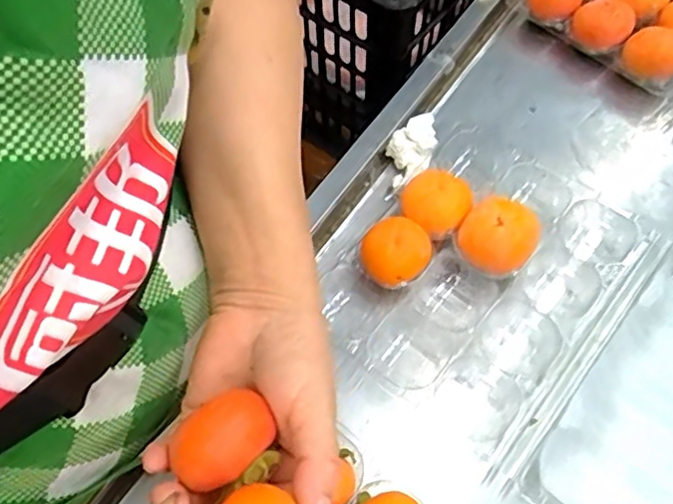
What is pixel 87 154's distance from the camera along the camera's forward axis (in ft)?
0.624

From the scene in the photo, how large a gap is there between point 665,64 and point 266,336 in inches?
17.38

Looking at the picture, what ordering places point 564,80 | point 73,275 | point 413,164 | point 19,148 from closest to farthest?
point 19,148, point 73,275, point 413,164, point 564,80

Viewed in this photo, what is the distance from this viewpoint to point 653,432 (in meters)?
0.414

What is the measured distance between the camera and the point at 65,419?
278mm

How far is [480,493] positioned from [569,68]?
391mm

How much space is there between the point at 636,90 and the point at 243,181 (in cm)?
41.2

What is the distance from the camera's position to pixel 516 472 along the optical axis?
0.391m

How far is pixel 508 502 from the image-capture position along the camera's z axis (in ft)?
1.316

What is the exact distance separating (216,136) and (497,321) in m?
0.257

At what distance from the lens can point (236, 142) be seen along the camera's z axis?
0.998ft

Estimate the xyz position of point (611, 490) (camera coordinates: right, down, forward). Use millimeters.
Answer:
(171, 148, 393)

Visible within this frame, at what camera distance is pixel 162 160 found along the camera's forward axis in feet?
0.823

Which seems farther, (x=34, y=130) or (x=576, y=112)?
(x=576, y=112)

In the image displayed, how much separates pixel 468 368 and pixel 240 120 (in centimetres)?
24.1

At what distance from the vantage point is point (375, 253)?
1.476 ft

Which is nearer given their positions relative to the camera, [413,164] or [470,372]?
[470,372]

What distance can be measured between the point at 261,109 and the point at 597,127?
35.8 centimetres

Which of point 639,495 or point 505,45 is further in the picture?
point 505,45

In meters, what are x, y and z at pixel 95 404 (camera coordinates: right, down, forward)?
(-0.113, 0.072, 0.286)

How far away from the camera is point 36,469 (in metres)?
0.284

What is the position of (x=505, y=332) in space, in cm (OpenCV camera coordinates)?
(12.3, 5.9, 45.8)

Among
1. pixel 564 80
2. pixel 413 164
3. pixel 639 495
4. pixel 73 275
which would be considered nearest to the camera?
pixel 73 275
